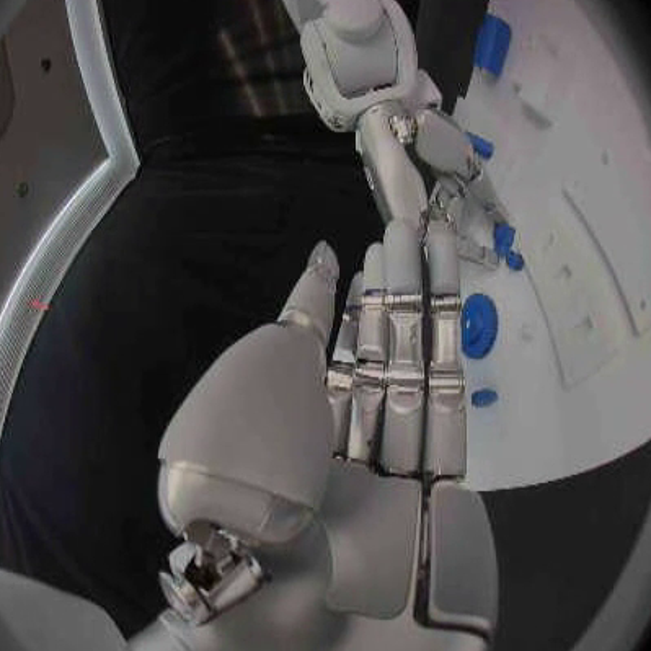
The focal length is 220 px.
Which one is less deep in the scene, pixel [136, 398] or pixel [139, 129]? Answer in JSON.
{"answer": "pixel [136, 398]"}
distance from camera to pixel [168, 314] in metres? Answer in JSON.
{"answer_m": 0.754}
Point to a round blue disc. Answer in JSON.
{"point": [478, 327]}
